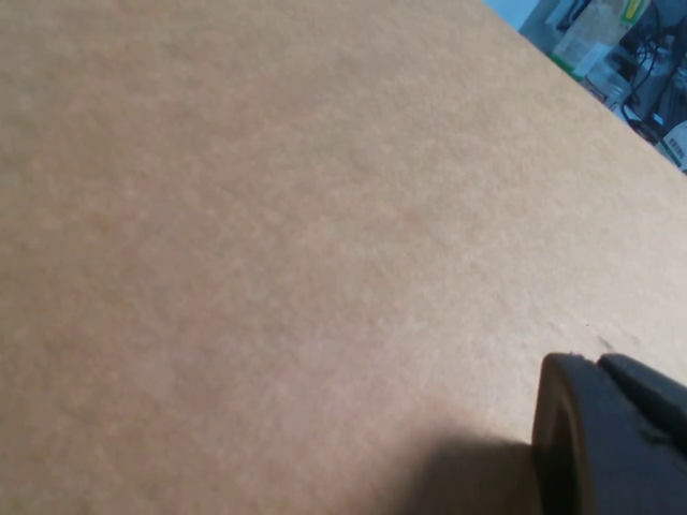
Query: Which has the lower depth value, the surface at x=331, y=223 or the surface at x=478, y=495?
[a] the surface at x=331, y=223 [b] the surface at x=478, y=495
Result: [b] the surface at x=478, y=495
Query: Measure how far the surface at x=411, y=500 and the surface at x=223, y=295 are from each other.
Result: 2 inches
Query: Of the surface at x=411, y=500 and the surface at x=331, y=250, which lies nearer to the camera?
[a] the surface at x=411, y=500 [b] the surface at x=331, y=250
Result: [a] the surface at x=411, y=500
